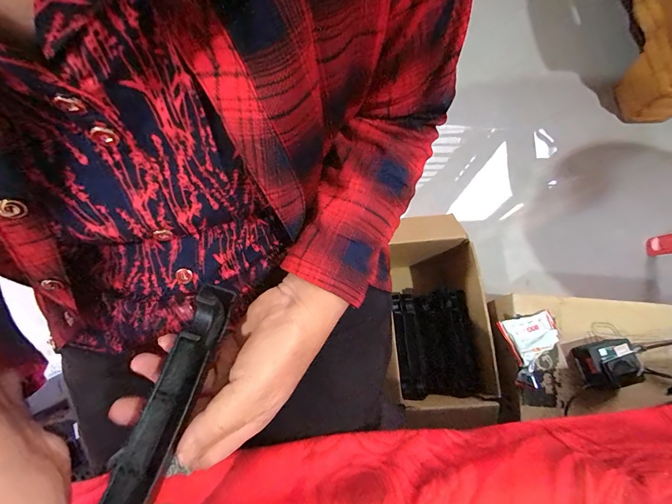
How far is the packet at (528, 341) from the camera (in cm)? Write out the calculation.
Edges: (510, 346), (555, 320)
Real size ≈ 9.5 cm
Size in the image = √((555 - 510)² + (346 - 320)²) = 52 px
Focal length ≈ 340 px
Distance = focal length · real size / size in the image = 340 · 9.5 / 52 = 62.1 cm
